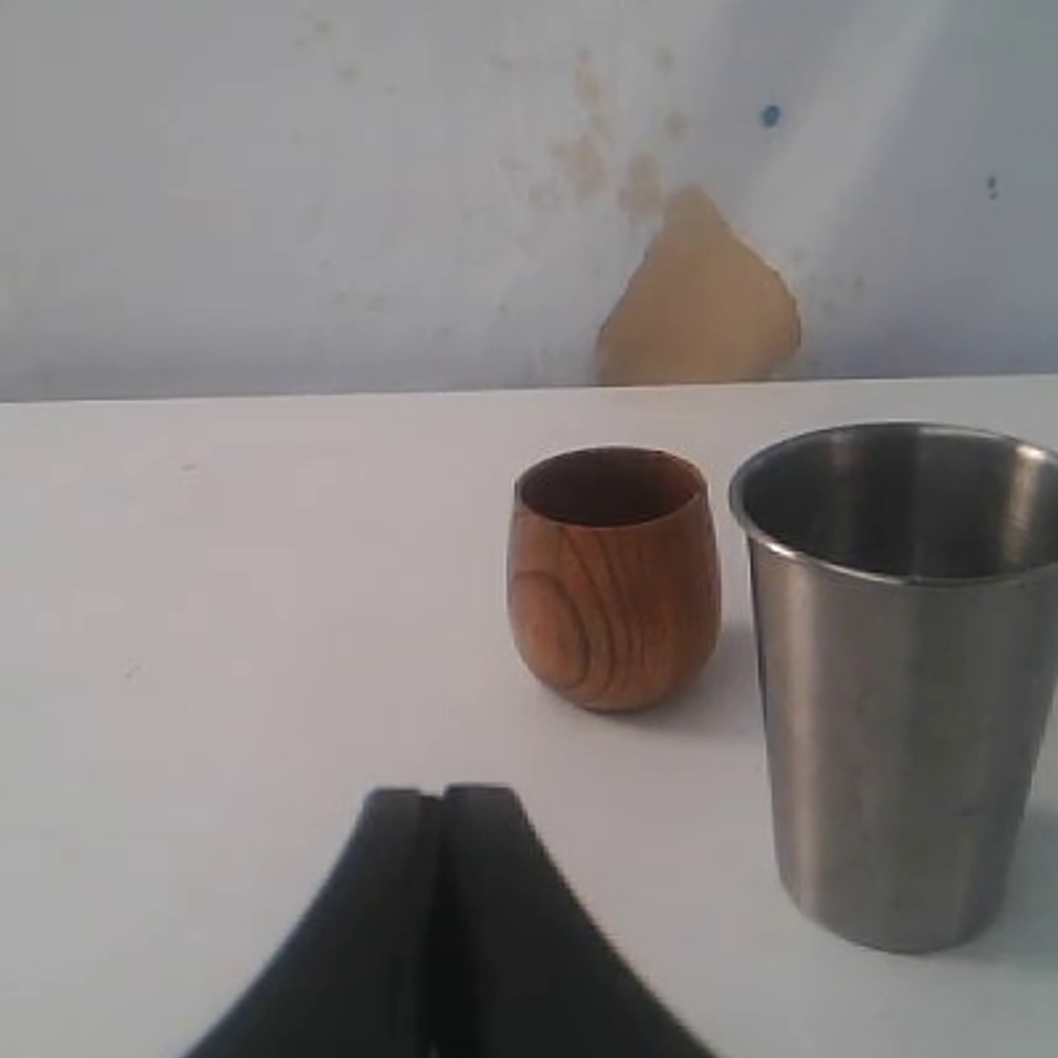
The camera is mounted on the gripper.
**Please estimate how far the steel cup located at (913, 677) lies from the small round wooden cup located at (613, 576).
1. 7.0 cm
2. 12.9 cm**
2

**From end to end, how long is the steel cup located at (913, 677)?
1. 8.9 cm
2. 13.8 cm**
2

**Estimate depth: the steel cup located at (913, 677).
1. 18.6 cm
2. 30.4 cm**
2

